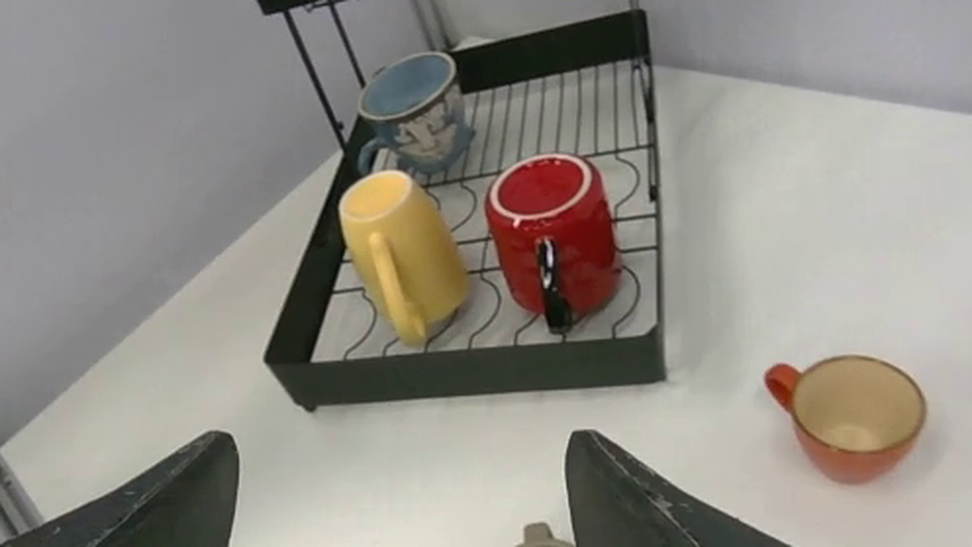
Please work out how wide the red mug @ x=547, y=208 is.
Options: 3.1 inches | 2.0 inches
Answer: 3.1 inches
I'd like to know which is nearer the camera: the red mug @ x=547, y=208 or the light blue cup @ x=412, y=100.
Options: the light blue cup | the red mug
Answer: the red mug
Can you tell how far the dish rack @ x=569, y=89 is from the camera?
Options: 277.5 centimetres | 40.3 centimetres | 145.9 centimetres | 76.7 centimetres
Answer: 76.7 centimetres
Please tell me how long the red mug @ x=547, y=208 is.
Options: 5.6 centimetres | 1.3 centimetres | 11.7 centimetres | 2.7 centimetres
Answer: 11.7 centimetres
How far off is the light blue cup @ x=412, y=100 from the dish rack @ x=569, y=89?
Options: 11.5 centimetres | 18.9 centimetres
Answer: 18.9 centimetres
